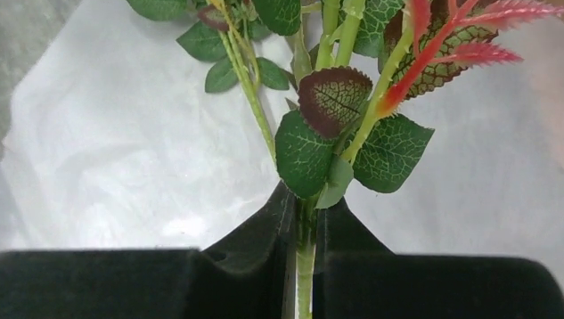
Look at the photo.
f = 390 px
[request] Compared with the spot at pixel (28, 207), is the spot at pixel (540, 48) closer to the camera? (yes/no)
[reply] Yes
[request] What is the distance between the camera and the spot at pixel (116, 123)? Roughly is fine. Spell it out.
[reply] Thirty-two centimetres
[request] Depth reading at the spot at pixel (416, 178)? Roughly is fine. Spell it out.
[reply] Twenty-nine centimetres
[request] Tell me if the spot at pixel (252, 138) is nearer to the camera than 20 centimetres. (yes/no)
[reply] No
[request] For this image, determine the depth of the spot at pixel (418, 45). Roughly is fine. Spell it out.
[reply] Eight centimetres
